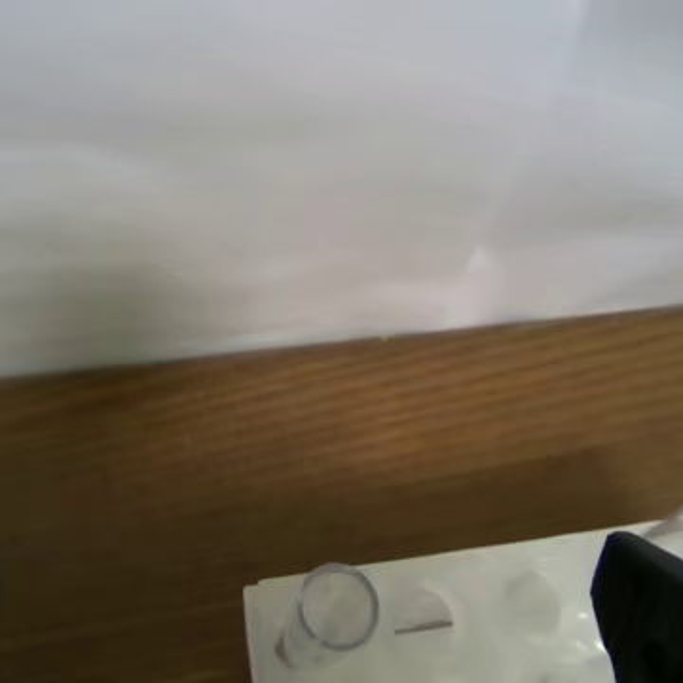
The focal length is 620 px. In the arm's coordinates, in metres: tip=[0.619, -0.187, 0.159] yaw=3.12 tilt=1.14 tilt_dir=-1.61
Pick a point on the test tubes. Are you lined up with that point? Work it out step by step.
Test tubes: at (340, 606)
Going straight down, the gripper lands at: (281, 669)
Gap right in the image ≈ 0.015 m
Gap up in the image ≈ 0.014 m
Image right, in the arm's axes = (cos(yaw), sin(yaw)) = (cos(3.12), sin(3.12)) = (-1.000, 0.022)
Image up, in the arm's axes = (-sin(yaw), cos(yaw)) = (-0.022, -1.000)
Move = gap right · image right + gap up · image up = 0.015 · (-1.000, 0.022) + 0.014 · (-0.022, -1.000) = (-0.015, -0.014) m
Target = tip + move = (0.619, -0.187) + (-0.015, -0.014) = (0.604, -0.201) m
Distance to move = √((-0.015)² + (-0.014)²) = 0.021 m
Lined up (within 0.02 m)? 0.021 ≥ 0.02, so no
